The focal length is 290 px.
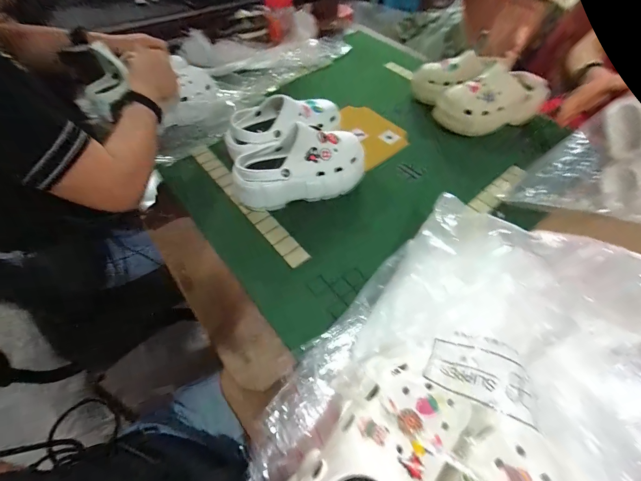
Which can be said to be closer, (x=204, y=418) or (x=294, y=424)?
(x=294, y=424)

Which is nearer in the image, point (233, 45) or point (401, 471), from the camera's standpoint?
point (401, 471)

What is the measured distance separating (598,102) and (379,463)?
81.0cm

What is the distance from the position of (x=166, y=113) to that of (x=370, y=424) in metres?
0.731

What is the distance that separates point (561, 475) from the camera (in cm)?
27.3

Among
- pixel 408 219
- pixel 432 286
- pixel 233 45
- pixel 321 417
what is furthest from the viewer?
pixel 233 45

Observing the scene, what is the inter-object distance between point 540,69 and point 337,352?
1.215m

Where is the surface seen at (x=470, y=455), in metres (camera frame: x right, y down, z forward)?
(0.152, 0.218, 0.291)

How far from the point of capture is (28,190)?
0.541 meters

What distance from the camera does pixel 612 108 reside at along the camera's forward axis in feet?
1.759

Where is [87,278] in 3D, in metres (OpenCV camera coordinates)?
(-0.538, 0.087, 0.663)

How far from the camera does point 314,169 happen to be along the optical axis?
0.536 meters

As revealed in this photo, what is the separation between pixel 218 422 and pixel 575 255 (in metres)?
0.575

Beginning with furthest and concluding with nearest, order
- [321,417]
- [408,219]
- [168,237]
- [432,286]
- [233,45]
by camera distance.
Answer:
[233,45] > [408,219] > [168,237] > [432,286] > [321,417]

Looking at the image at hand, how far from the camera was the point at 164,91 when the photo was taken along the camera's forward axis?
69.7 cm

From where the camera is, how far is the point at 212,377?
0.504m

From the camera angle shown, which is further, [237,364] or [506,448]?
[237,364]

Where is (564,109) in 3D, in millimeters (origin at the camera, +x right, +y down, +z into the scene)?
(514, -276, 604)

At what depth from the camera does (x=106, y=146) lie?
467 millimetres

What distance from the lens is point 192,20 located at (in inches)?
33.96

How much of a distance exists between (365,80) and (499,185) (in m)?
0.711

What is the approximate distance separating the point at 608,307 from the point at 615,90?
1.680 feet

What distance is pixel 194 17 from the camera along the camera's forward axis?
0.850 meters
